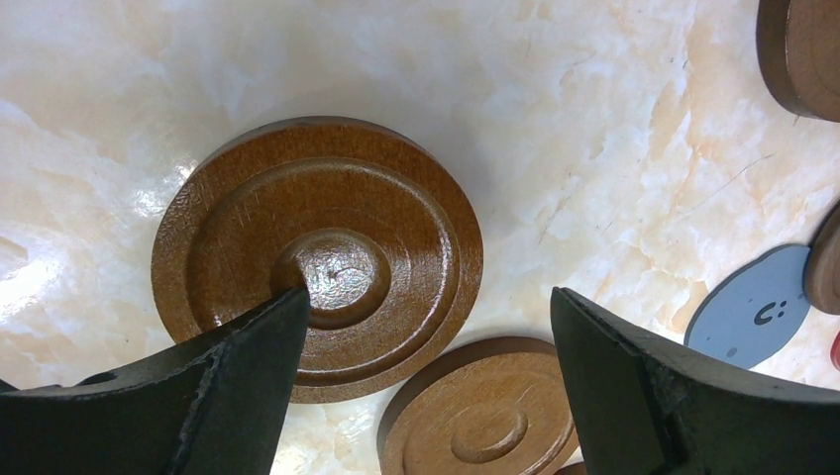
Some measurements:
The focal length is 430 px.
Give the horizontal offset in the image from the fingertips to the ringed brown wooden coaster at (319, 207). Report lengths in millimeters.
left: 35 mm
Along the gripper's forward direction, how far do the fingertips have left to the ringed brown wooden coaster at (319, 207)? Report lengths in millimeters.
15 mm
